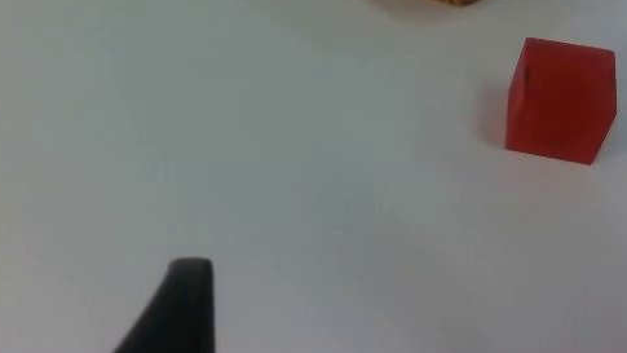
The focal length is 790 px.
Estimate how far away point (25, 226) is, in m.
0.458
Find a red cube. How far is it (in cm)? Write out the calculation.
Pixel: (561, 100)
Opposite edges: (553, 158), (572, 44)
Size in pixels = √((572 - 553)² + (158 - 44)²) = 116 px
Real size ≈ 6.8 cm
Distance from the camera = focal length × real size / size in pixels = 790 × 6.8 / 116 = 46.3 cm
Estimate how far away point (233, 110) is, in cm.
50.7
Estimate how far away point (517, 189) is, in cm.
46.0
